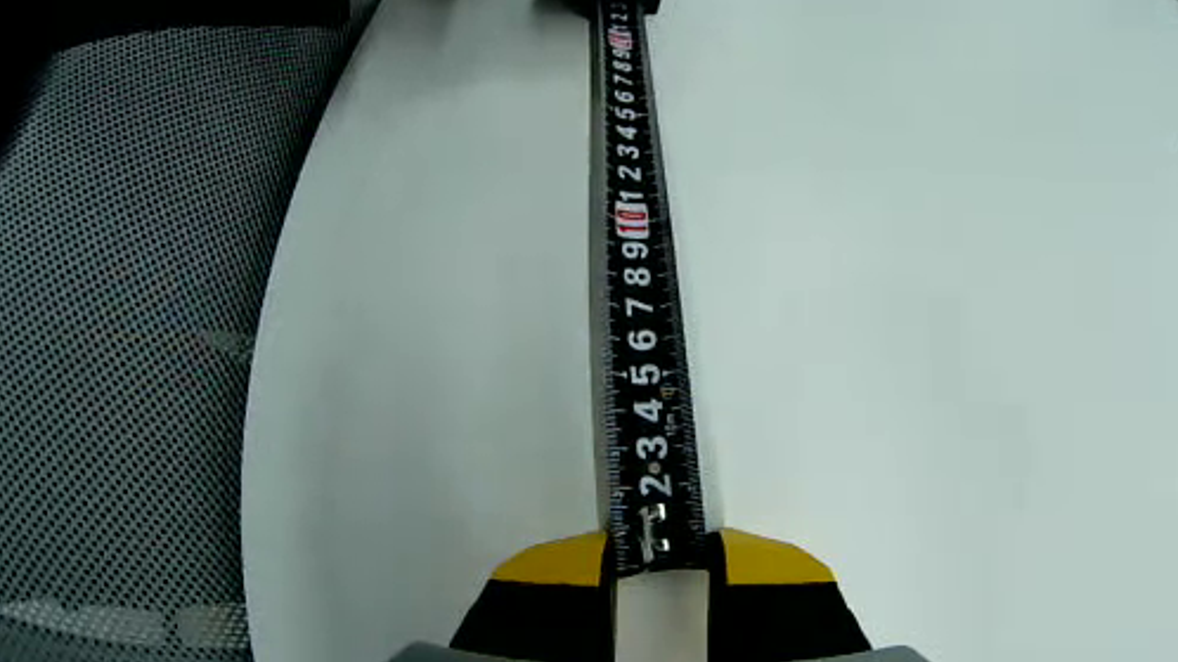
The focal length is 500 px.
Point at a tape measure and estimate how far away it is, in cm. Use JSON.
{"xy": [654, 500], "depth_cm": 11.2}
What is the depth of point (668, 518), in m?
0.109
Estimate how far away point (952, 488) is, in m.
0.128
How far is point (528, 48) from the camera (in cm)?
21.0
